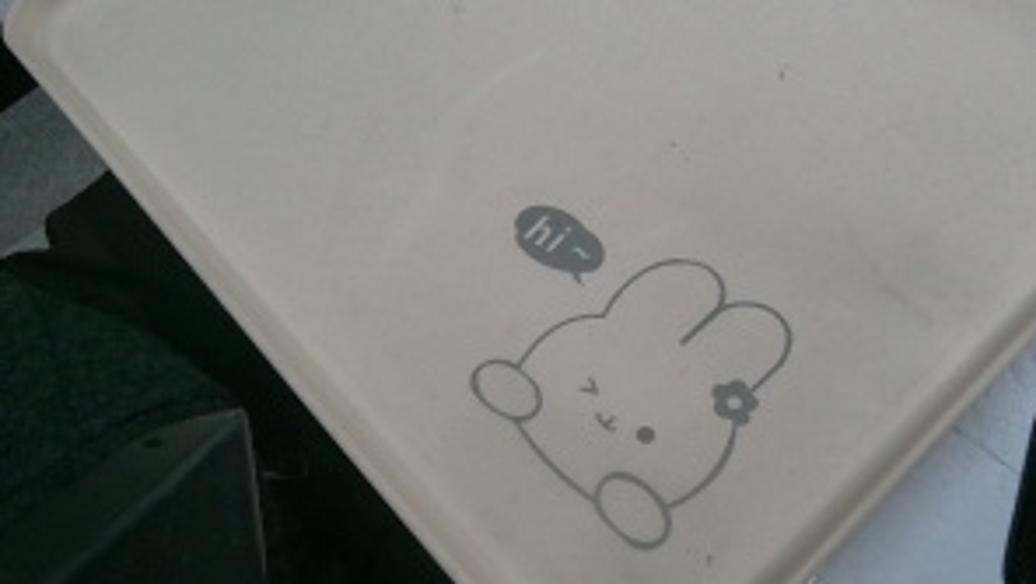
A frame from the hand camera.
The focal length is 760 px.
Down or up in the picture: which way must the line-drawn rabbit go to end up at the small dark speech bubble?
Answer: up
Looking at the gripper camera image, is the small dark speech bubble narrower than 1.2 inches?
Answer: yes
